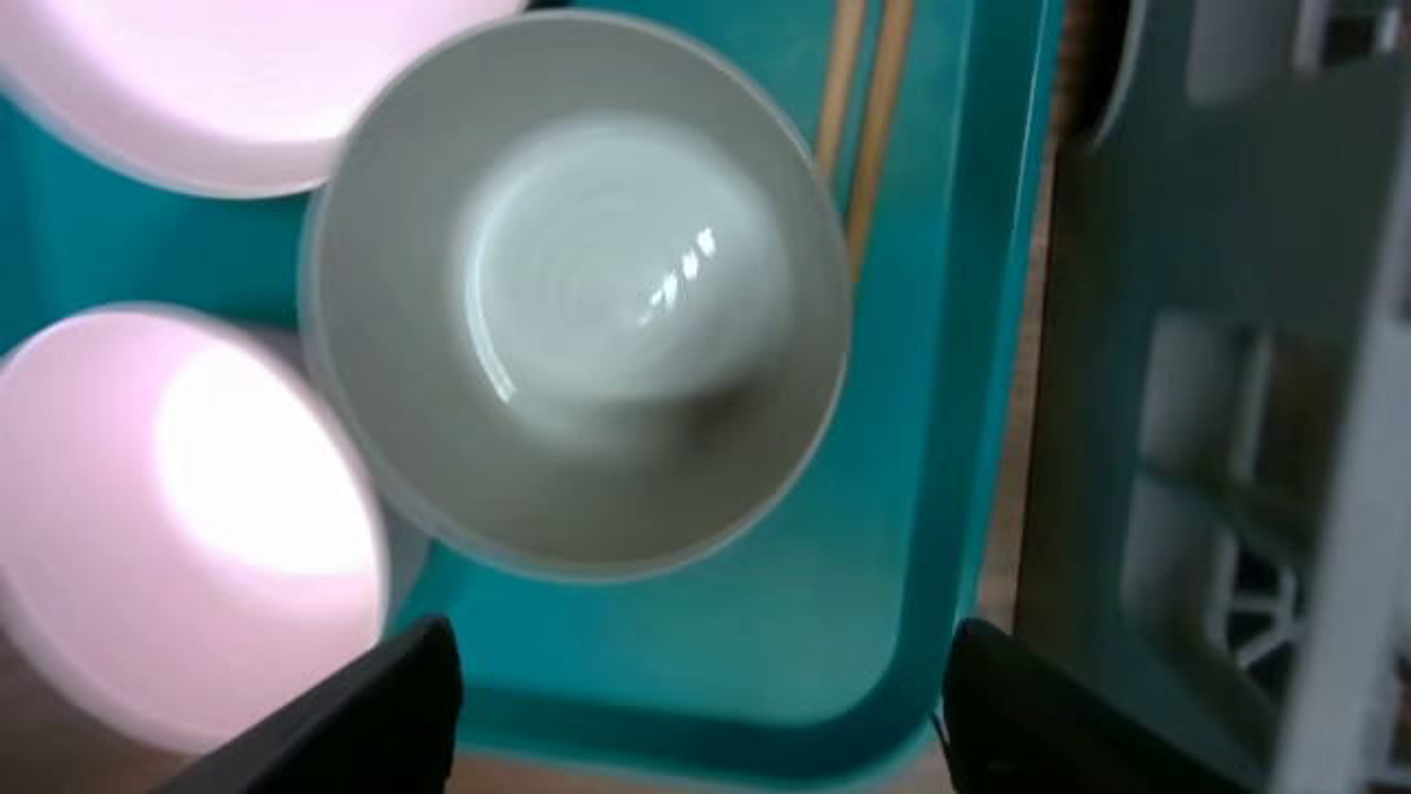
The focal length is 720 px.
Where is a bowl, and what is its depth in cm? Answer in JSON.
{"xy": [576, 290], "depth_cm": 19.6}
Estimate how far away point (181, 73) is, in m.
0.200
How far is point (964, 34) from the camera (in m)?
0.172
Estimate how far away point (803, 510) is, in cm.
20.4
